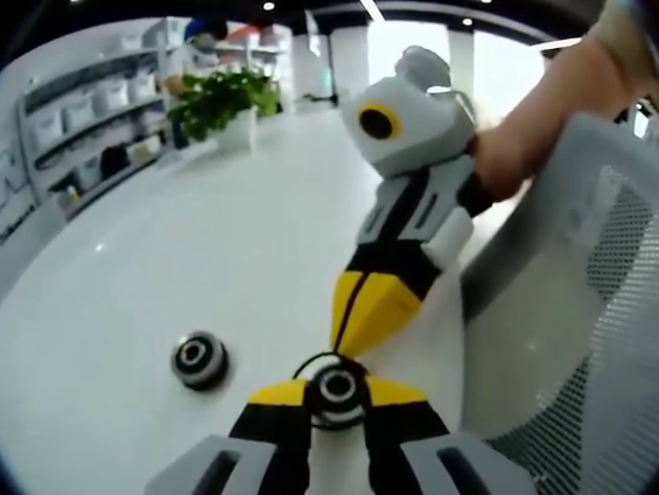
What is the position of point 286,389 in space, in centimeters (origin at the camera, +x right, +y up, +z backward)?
(-1.9, -6.1, -9.4)

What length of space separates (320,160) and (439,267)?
0.438 metres

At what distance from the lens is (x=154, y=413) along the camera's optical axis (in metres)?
0.113

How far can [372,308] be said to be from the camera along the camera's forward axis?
0.113 meters

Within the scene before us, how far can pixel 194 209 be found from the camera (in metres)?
0.375

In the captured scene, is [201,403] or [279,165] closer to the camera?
[201,403]

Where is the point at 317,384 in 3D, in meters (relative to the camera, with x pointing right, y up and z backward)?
(-0.006, -0.072, -0.117)

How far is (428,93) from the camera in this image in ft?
0.386

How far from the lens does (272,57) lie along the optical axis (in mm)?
3164

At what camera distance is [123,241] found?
0.329 m

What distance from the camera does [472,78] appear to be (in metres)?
3.463

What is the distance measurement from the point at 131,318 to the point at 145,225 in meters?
0.243

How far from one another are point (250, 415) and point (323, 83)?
2185 millimetres

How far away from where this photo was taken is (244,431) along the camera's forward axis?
0.208 feet

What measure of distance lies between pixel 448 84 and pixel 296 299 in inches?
7.59

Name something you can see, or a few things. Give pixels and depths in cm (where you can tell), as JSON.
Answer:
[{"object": "thin black rubber ring", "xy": [303, 365]}, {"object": "small metal wheel", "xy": [336, 388], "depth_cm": 11.6}]

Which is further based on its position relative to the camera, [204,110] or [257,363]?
[204,110]

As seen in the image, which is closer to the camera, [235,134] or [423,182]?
[423,182]
